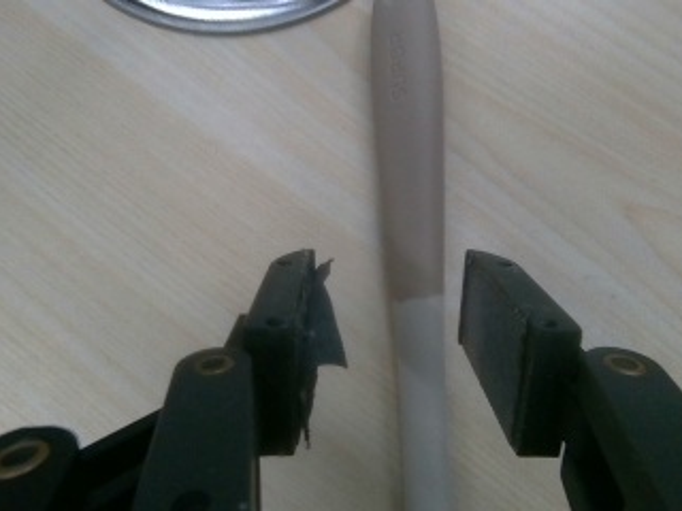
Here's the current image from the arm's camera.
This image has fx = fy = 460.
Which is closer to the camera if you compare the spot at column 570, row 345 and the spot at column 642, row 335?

spot at column 570, row 345

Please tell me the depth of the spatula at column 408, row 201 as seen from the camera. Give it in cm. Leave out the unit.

15.4

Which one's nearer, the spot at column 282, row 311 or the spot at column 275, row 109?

spot at column 282, row 311

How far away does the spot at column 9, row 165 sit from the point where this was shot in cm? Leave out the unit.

16.5

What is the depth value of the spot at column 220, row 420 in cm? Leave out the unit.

5.7

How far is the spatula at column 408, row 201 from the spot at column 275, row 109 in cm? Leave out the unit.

5.9

